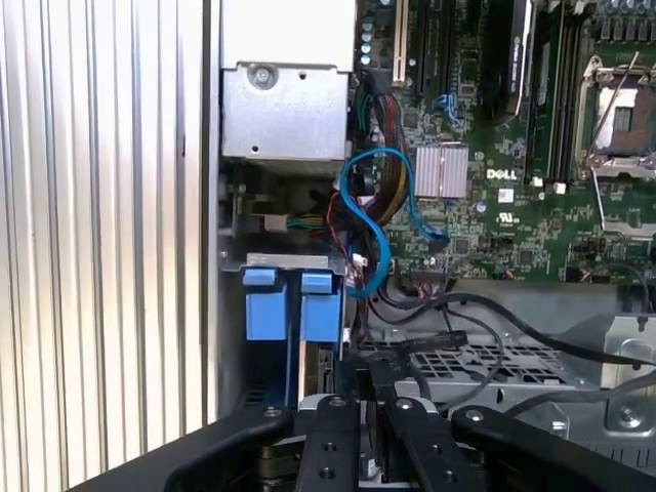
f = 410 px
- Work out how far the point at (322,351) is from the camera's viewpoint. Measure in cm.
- 23 cm
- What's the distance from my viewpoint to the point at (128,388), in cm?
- 40 cm
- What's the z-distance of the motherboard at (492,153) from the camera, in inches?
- 14 in
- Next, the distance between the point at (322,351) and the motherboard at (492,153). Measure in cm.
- 23 cm
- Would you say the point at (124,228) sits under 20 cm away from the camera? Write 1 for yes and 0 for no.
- 0
